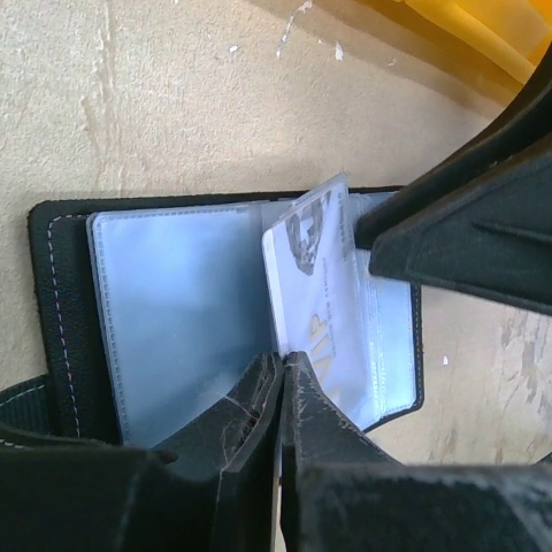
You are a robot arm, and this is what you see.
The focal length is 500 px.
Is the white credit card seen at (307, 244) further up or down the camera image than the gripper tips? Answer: up
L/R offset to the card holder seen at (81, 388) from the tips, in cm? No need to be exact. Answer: left by 5 cm
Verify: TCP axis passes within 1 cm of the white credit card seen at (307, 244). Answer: no
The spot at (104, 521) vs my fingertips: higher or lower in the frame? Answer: lower
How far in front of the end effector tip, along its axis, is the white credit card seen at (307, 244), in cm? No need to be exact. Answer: 3 cm
